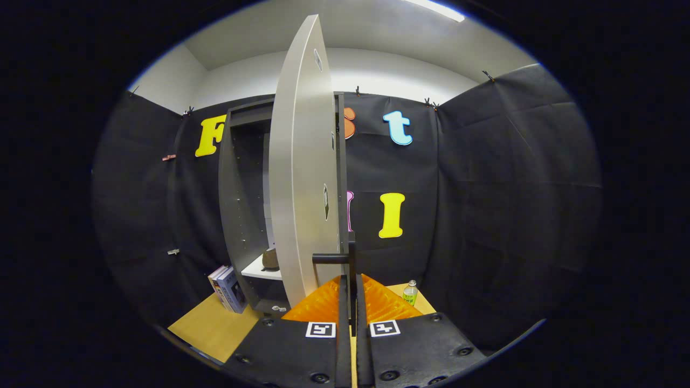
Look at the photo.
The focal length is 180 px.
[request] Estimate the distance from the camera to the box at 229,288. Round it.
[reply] In this image, the depth of the box at 229,288 is roughly 0.52 m.
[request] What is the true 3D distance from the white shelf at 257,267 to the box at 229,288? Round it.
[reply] The actual distance between the white shelf at 257,267 and the box at 229,288 is close to 0.23 m.
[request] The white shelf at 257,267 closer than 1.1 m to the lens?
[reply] yes
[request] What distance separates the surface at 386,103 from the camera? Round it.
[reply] The surface at 386,103 lies at roughly 1.01 m from the camera.
